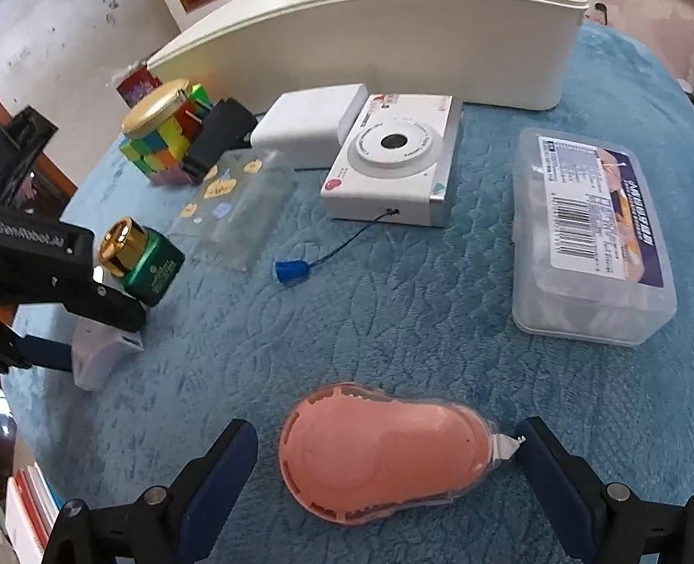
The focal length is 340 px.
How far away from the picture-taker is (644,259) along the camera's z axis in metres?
0.081

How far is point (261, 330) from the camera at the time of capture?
5.62 inches

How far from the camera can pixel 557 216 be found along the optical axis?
3.83 inches

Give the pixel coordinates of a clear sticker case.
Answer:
(234,208)

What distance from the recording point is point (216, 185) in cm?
16.0

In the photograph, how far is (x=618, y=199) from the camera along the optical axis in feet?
0.307

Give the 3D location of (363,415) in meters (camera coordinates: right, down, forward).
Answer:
(0.004, 0.040, 0.096)

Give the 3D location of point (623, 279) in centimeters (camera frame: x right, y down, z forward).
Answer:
(8.6, -0.4, 8.1)

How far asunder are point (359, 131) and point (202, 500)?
0.533 ft

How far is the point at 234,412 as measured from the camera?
0.419ft

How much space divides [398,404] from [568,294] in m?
0.065

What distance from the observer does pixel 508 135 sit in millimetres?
165

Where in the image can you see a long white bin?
[383, 32]

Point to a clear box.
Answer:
(586,236)

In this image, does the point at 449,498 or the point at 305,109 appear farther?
the point at 305,109

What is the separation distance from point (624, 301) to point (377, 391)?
0.093 metres

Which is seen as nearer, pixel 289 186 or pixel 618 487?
pixel 618 487

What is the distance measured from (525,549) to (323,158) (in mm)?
198

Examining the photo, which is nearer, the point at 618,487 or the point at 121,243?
the point at 618,487

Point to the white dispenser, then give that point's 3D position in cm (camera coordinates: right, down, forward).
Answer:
(102,351), at (-13.5, 3.2, 14.8)

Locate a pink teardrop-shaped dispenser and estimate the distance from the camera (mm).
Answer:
[383, 461], 87 mm

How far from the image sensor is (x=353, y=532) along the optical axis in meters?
0.094
